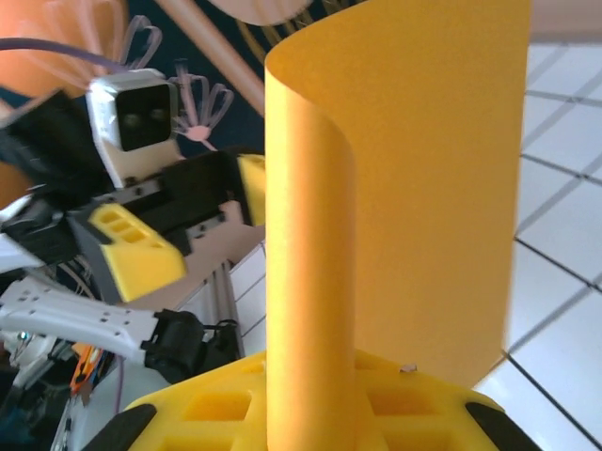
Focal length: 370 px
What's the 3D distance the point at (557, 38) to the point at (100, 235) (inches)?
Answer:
around 28.2 inches
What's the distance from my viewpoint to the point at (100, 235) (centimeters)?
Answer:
around 19.4 centimeters
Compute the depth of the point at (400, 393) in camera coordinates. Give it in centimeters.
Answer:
around 7.1 centimeters
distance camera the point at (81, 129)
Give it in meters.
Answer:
around 0.289 meters
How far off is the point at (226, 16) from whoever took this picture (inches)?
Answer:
around 25.7 inches
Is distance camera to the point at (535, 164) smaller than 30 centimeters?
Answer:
no
